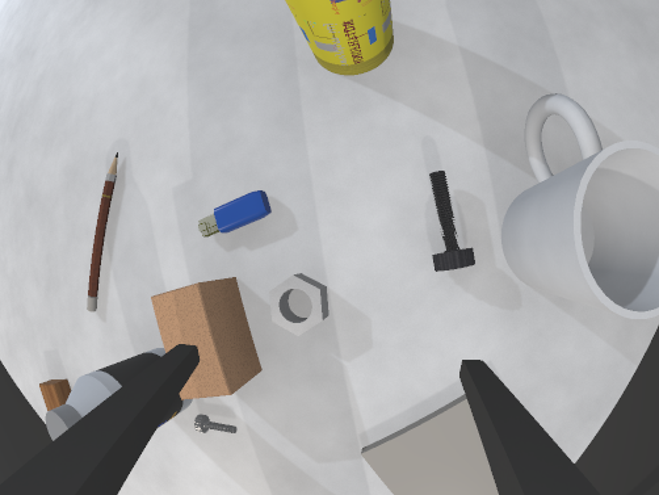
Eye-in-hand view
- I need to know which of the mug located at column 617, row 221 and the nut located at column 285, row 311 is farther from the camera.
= nut
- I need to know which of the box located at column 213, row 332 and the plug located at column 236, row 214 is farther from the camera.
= plug
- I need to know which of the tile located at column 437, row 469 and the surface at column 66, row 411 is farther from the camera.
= tile located at column 437, row 469
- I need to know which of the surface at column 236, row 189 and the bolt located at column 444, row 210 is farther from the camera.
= surface at column 236, row 189
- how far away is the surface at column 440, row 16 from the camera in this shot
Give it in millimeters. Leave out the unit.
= 202
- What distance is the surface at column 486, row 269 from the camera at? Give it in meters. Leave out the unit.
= 0.197
